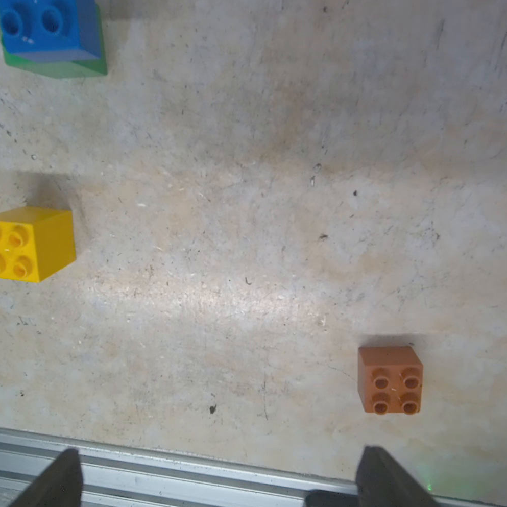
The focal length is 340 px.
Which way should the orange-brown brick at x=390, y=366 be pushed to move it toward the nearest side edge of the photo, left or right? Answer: Right
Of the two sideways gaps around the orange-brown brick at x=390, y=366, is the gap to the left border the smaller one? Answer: No
